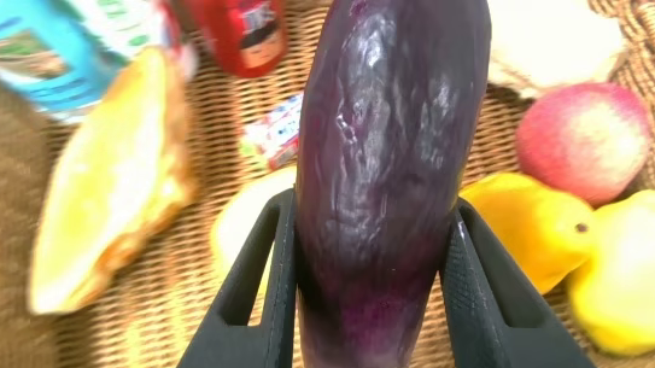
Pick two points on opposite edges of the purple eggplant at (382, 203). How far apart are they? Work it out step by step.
True span: about 3.9 cm
Edge pixels: (297, 181), (450, 221)
Apparent span = sqrt((450 - 297)^2 + (221 - 181)^2) = 158 px
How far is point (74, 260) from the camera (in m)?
0.207
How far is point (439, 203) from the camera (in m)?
0.092
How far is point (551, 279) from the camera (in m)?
0.191
